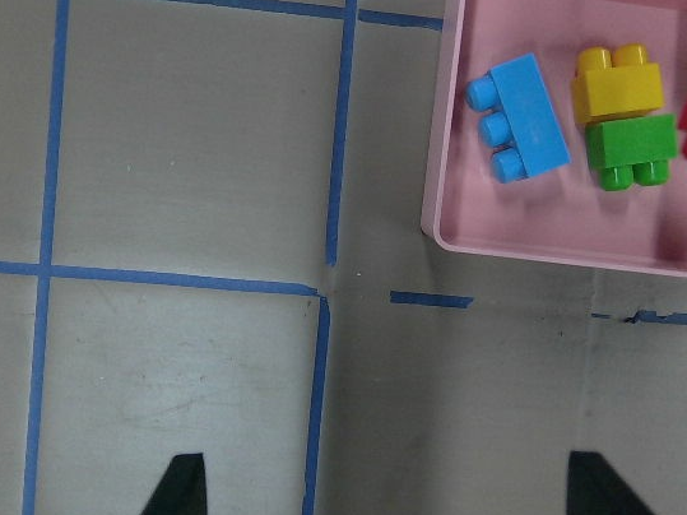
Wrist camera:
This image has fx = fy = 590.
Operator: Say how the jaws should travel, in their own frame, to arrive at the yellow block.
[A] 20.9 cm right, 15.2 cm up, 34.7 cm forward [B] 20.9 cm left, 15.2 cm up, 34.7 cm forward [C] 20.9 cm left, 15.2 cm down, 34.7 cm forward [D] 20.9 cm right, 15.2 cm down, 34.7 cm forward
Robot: A
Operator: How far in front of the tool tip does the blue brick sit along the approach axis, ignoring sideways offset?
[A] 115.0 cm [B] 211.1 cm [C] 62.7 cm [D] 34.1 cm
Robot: D
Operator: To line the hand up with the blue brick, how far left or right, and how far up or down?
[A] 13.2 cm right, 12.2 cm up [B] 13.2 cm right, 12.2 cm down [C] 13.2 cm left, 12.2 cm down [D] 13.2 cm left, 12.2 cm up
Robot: A
